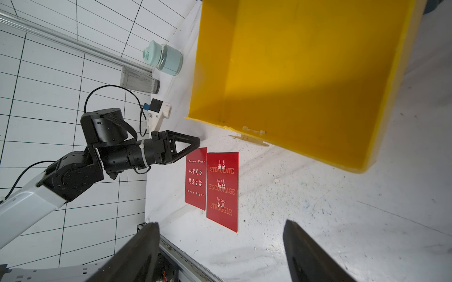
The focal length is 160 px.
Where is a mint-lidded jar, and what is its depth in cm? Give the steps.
Pixel: (160, 56)
Endpoints: (157, 68), (169, 46)
Size in the image = √((169 − 157)² + (68 − 46)²) = 25 px
Physical size ≈ 7.7 cm
Depth = focal length × physical size / size in the image = 160 × 7.7 / 25 = 49.3 cm
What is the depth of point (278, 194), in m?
0.242
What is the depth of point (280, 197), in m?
0.239
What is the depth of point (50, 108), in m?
0.611
